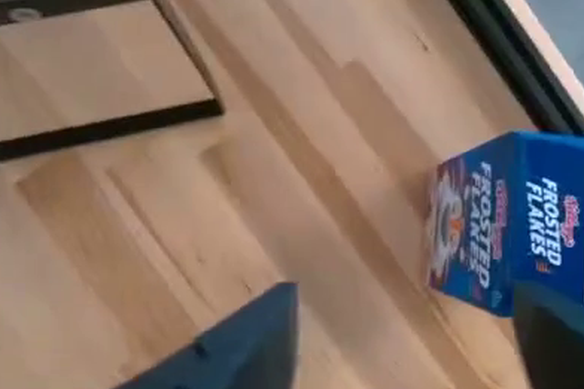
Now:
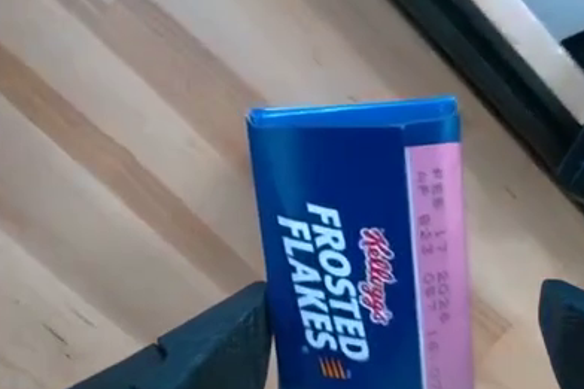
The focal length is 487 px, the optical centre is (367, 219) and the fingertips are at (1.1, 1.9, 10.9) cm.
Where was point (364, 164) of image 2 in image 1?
[570, 164]
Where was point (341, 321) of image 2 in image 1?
[550, 241]
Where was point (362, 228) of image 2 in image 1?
[567, 195]
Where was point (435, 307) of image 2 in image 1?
out of view
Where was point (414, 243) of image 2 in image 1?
out of view
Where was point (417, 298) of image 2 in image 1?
out of view
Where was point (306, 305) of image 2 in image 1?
[534, 229]
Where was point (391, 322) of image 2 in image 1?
[574, 247]
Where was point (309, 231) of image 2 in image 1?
[541, 191]
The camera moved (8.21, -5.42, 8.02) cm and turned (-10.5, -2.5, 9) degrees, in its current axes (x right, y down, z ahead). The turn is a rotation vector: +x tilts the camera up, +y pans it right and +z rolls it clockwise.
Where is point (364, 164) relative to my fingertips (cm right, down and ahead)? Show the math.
Same point in image 1: (570, 164)
Lens distortion: small
Corrected for the turn = (570, 164) rotated by (10.5, 2.5, -9) degrees = (586, 33)
Parallax in x = 586 − 364 = 222 px
Pixels from centre = 586 − 367 = 219 px
Depth = (focal length × move right − pixels from centre × move ahead) ÷ parallax = (487 × 8.21 − 219 × 8.02) ÷ 222 = (3998.27 − 1756.38) ÷ 222 = 2241.89 ÷ 222 = 10.1 cm
Right of the camera = (x − centre x) × depth ÷ focal length = (364 − 367) × 10.1 ÷ 487 = -0.1 cm
Down from the camera = (y − centre y) × depth ÷ focal length = (164 − 219) × 10.1 ÷ 487 = -1.1 cm
Offset = (right, down, depth) − fingertips = (-0.1, -1.1, 10.1) − (1.1, 1.9, 10.9) = (-1.2, -3.0, -0.8) cm
Would closing now pinch that exact spot? no
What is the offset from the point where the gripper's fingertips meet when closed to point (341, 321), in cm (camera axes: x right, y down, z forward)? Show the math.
Same point in image 1: (550, 241)
Lens distortion: small
Corrected for the turn = (550, 241) rotated by (10.5, 2.5, -9) degrees = (572, 120)
Parallax in x = 572 − 341 = 231 px
Pixels from centre = 572 − 367 = 205 px
Depth = (focal length × move right − pixels from centre × move ahead) ÷ parallax = (487 × 8.21 − 205 × 8.02) ÷ 231 = (3998.27 − 1644.1) ÷ 231 = 2354.17 ÷ 231 = 10.2 cm
Right of the camera = (x − centre x) × depth ÷ focal length = (341 − 367) × 10.2 ÷ 487 = -0.5 cm
Down from the camera = (y − centre y) × depth ÷ focal length = (321 − 219) × 10.2 ÷ 487 = 2.1 cm
Offset = (right, down, depth) − fingertips = (-0.5, 2.1, 10.2) − (1.1, 1.9, 10.9) = (-1.6, 0.2, -0.7) cm
Would closing now pinch that exact spot? yes
